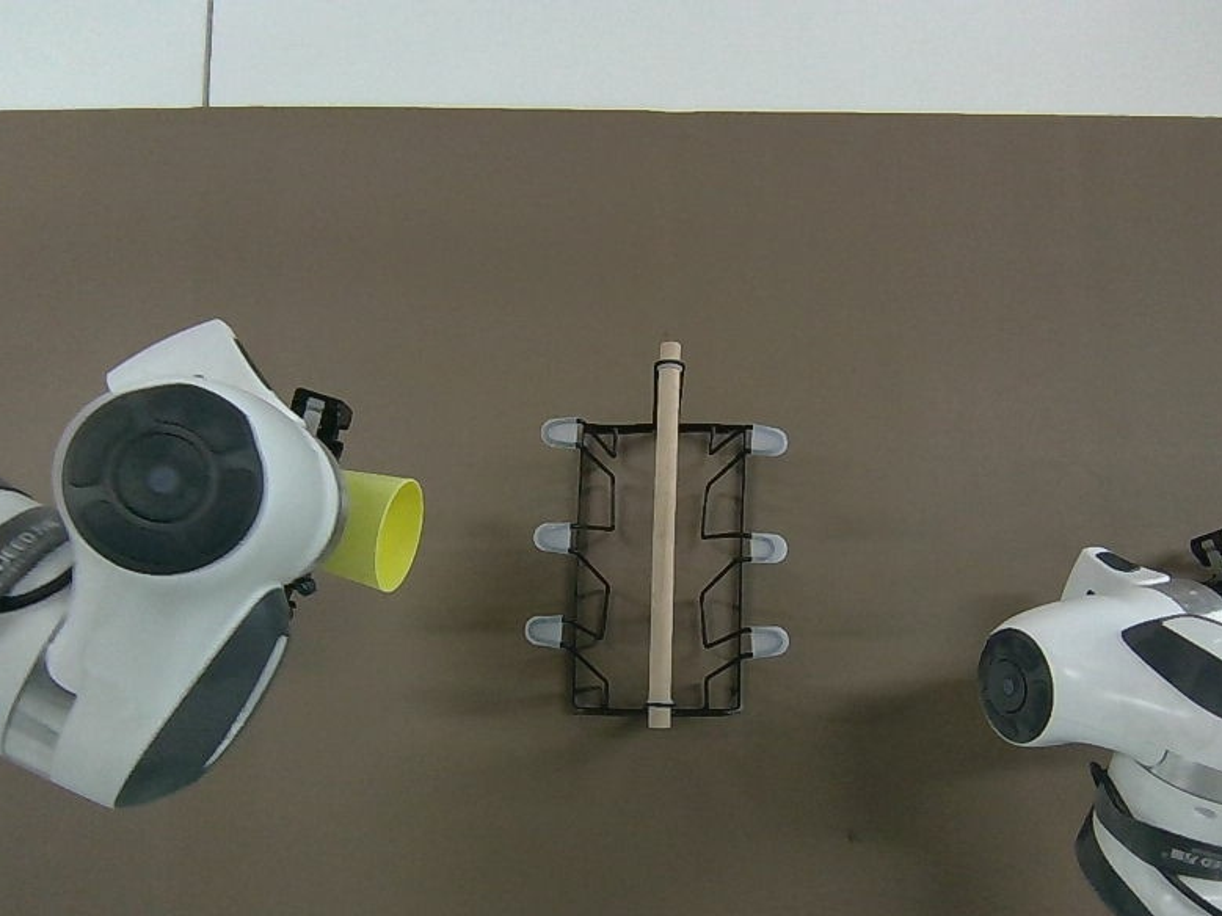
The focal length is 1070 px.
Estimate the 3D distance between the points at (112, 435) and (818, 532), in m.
0.582
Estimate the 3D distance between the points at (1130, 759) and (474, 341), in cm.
57.8
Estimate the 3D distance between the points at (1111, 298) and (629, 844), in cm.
59.0
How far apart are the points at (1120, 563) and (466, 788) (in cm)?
51.1
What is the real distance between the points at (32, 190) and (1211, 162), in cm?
97.7
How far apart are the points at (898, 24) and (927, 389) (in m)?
0.320
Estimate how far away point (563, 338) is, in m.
0.879
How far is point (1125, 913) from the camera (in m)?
0.623
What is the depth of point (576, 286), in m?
0.884
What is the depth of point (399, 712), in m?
0.844
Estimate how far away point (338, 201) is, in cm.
88.9
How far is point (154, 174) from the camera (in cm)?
89.0
